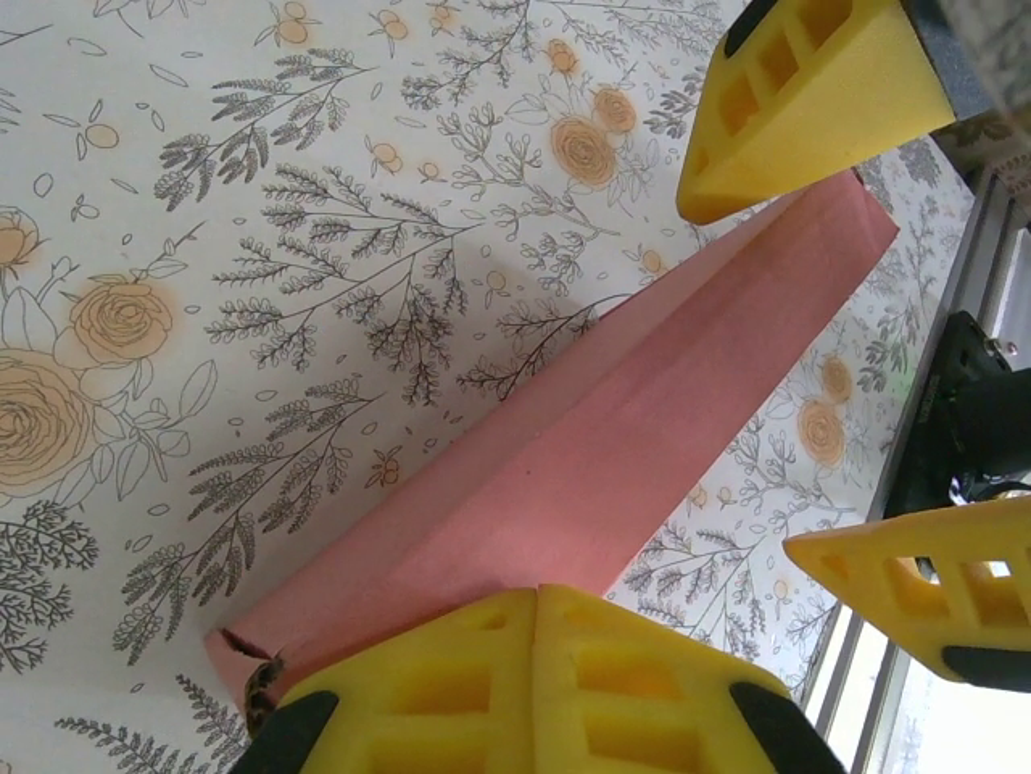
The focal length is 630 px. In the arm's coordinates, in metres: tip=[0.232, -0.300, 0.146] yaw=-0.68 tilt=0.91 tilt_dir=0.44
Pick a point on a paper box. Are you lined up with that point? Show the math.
Paper box: pixel (611, 420)
Where the gripper would land if lowered straight down: (336, 614)
Gap right in the image: about 0.019 m
Gap up in the image: about 0.034 m
Image right, in the arm's axes = (cos(yaw), sin(yaw)) = (cos(-0.68), sin(-0.68)) = (0.778, -0.629)
Image up, in the arm's axes = (-sin(yaw), cos(yaw)) = (0.629, 0.778)
Move = gap right * image right + gap up * image up = 0.019 * (0.778, -0.629) + 0.034 * (0.629, 0.778) = (0.036, 0.015) m
New position = tip + move = (0.232, -0.300) + (0.036, 0.015) = (0.268, -0.285) m
Distance to move = sqrt(0.036^2 + 0.015^2) = 0.039 m
Lined up (within 0.02 m)? 0.039 >= 0.02, so no
